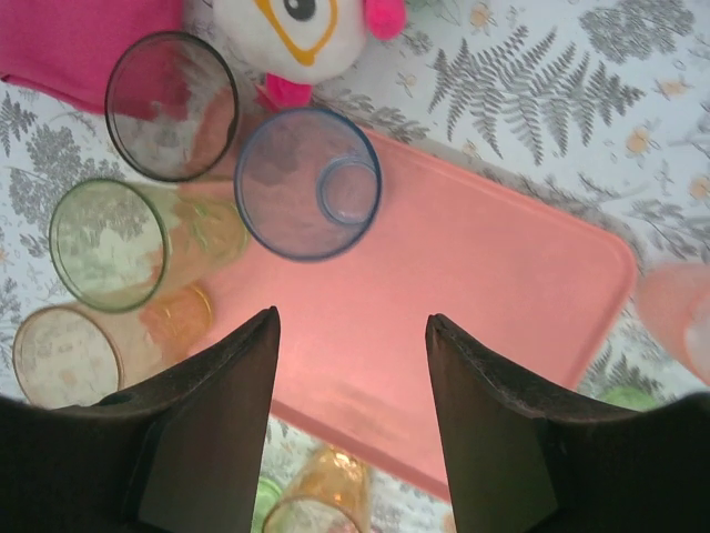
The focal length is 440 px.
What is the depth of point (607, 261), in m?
0.343
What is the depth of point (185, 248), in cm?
28.0
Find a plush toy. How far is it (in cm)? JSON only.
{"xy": [304, 41], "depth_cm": 29.9}
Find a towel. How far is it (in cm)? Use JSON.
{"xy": [62, 47], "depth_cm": 32.6}
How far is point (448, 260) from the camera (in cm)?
36.6
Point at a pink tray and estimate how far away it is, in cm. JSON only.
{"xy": [536, 282], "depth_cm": 35.5}
